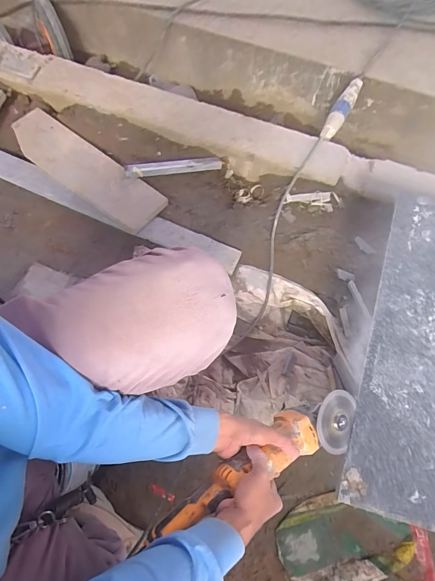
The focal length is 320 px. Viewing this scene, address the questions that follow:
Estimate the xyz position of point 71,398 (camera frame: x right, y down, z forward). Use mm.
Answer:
(-152, 115, 302)

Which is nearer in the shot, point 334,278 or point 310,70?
point 334,278

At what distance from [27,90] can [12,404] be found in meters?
1.169

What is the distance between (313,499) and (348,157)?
910mm

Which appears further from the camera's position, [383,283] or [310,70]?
[310,70]

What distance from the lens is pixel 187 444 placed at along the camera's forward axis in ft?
1.310

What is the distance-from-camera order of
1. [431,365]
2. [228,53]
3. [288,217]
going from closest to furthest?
[431,365], [288,217], [228,53]

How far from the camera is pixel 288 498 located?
663 mm

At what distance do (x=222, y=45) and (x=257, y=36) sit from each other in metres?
0.111

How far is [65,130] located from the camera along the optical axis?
39.79 inches

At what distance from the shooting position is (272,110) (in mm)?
1341

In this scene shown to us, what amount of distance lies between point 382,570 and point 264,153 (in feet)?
3.510

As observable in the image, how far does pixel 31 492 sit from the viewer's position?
1.075 ft

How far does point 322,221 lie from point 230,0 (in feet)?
2.756

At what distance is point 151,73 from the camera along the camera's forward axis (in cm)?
134.2

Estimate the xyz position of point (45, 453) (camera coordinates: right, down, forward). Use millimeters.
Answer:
(-184, 176, 297)

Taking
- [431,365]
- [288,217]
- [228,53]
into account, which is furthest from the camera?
[228,53]

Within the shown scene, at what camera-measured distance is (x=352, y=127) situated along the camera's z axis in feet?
4.275

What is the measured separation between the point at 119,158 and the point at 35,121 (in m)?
0.255

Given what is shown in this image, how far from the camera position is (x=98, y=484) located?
62.7 cm

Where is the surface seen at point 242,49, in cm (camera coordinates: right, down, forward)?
(6.7, -73.9, 121.3)

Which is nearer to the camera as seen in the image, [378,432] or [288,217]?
[378,432]

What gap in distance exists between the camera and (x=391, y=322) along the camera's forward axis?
1.994 ft
